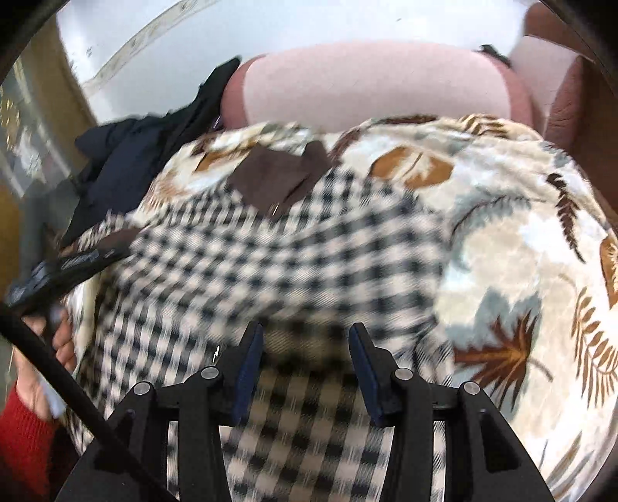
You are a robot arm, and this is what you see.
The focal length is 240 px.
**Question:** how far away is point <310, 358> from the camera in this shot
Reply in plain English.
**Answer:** Approximately 0.176 meters.

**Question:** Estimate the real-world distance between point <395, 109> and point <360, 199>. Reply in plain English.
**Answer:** 0.317 meters

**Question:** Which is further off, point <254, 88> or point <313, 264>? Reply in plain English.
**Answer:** Farther: point <254, 88>

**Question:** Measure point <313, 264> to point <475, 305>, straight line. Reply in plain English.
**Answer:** Close to 0.163 meters.

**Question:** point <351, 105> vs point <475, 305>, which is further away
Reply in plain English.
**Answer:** It would be point <351, 105>.

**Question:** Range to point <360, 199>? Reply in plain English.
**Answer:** The camera is 0.250 meters from point <360, 199>.

